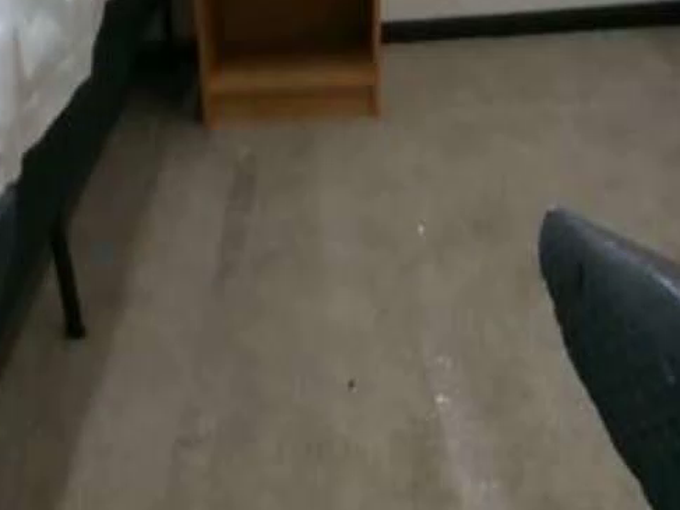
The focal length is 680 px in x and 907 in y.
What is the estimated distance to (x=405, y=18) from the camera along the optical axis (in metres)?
1.88

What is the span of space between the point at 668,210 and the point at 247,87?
2.756 ft

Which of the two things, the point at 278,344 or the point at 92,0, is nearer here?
the point at 92,0

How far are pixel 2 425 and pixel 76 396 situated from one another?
10.5cm

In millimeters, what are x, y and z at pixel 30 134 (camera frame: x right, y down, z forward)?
(-318, -93, 661)

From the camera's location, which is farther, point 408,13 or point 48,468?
point 408,13

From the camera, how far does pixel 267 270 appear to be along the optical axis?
45.25 inches

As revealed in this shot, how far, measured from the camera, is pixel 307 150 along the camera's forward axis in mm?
1454

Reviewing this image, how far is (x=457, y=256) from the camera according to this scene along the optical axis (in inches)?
46.24

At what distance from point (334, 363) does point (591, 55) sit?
3.656 ft

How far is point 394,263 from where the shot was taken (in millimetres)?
1164

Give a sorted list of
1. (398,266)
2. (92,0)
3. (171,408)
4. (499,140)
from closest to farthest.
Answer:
(92,0) < (171,408) < (398,266) < (499,140)

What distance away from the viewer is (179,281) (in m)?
1.13

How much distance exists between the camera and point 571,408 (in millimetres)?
922

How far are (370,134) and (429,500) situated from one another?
31.27 inches

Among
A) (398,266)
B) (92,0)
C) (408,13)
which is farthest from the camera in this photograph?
(408,13)

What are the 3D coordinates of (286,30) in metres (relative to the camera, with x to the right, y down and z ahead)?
(-0.144, -0.444, 1.795)

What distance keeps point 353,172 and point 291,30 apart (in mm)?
538

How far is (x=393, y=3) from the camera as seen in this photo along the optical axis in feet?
6.11

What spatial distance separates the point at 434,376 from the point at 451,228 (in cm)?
31.1

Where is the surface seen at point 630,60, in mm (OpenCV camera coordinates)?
(675, -347, 1746)

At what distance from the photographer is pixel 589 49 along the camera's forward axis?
1.81 metres

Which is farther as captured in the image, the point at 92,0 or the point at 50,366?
the point at 50,366
